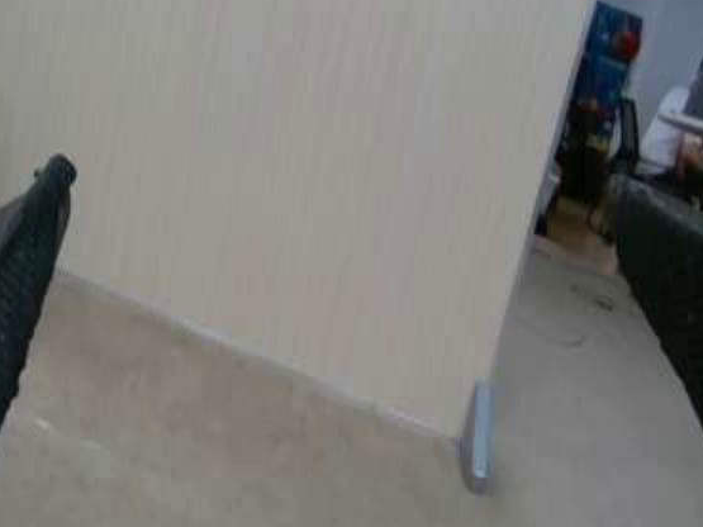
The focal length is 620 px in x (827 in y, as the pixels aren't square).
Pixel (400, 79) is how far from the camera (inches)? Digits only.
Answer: 45.2
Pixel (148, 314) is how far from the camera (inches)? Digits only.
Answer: 47.8
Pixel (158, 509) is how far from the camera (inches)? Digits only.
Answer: 31.4
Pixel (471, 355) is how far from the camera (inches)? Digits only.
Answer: 49.0
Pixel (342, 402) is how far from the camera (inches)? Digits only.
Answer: 48.3
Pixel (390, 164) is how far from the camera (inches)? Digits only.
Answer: 46.3
